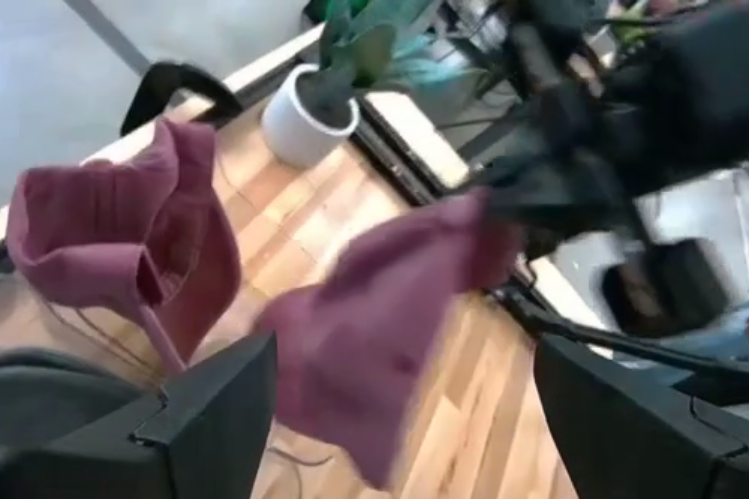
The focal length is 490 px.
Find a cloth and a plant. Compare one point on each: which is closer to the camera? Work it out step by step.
Cloth: pixel (354, 324), depth ~ 24.7 cm
Plant: pixel (375, 59), depth ~ 46.8 cm
Depths: 24.7 < 46.8
Closer: cloth
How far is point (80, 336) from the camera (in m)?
0.39
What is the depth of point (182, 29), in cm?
170.0
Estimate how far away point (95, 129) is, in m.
1.35
